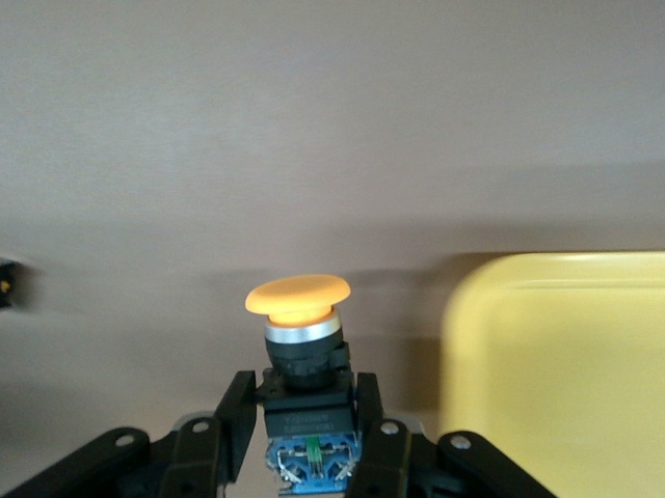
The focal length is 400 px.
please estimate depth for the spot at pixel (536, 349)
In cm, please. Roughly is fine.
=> 22
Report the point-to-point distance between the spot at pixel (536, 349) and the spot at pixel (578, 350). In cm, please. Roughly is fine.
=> 2
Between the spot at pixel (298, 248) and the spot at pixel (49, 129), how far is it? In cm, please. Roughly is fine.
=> 15
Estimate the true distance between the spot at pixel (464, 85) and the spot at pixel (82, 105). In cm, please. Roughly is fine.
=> 20
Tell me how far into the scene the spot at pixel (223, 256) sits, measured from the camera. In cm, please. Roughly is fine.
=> 22
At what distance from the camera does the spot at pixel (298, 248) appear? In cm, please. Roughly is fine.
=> 22
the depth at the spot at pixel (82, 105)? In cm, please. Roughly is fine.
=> 22
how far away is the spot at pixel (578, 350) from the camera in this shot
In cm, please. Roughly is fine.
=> 22
